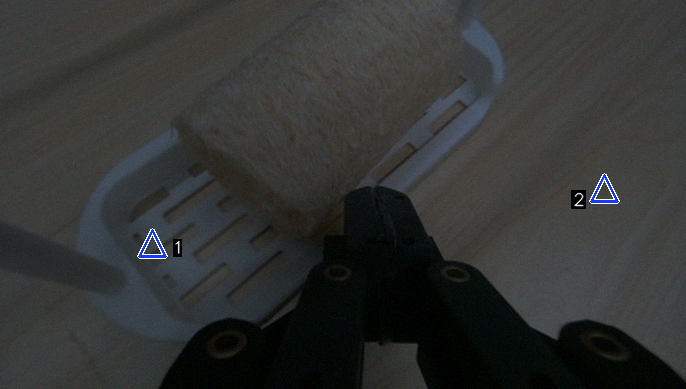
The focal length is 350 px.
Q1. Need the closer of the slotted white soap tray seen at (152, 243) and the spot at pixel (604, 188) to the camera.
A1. the slotted white soap tray seen at (152, 243)

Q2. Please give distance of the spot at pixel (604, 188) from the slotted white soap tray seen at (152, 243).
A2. 16.9 cm

